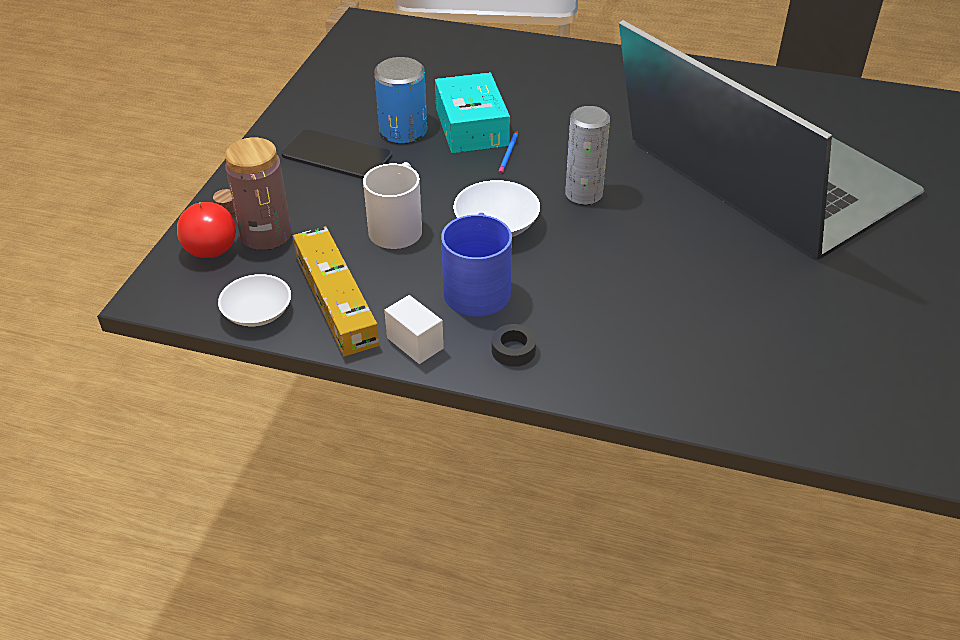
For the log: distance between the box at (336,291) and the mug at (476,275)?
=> 0.17 metres
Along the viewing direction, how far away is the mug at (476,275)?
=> 1.23 metres
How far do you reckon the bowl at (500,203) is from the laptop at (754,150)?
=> 0.35 metres
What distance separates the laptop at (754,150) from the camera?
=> 1.31 metres
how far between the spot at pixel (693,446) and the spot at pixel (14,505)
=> 1.41 metres
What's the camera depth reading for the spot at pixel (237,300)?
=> 1.29 metres
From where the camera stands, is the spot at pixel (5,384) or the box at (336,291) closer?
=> the box at (336,291)
